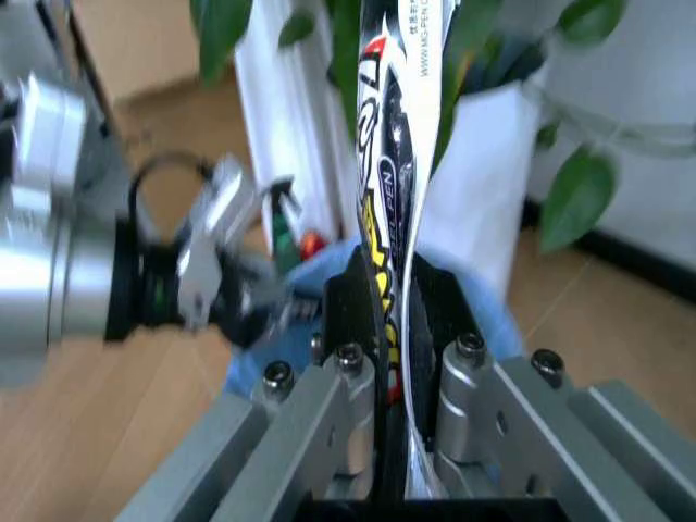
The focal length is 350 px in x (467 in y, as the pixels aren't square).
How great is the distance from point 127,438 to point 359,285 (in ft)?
2.670

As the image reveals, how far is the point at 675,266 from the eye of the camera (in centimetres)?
74.1

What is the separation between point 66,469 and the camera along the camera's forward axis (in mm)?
709

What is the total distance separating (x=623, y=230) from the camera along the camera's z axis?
803 millimetres

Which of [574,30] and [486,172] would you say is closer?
[574,30]

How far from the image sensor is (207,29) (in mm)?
371

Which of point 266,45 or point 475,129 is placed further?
point 266,45

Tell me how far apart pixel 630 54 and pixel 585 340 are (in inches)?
17.11

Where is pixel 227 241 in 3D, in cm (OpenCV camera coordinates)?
(-9.0, -1.3, 27.2)

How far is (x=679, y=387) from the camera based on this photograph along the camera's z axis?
0.616 meters

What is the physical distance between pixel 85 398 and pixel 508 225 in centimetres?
96.9

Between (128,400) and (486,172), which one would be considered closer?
(486,172)

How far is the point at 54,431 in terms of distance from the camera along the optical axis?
77.3 cm

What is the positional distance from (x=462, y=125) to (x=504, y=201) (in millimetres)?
164

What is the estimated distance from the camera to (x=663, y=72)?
0.658 metres

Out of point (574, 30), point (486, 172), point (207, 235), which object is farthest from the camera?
point (486, 172)

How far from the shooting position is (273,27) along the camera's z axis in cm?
78.9

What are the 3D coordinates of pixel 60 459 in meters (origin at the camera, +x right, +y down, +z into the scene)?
(-0.593, 0.305, 0.726)

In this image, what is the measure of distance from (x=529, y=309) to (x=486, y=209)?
0.968 ft

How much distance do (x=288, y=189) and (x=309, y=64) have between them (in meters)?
0.225

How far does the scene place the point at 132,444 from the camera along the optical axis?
72.0 centimetres

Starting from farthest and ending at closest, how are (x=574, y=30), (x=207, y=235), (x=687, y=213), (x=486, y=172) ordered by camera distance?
(x=687, y=213) → (x=486, y=172) → (x=574, y=30) → (x=207, y=235)

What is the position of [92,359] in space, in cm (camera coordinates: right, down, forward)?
(-64.2, 18.2, 88.9)
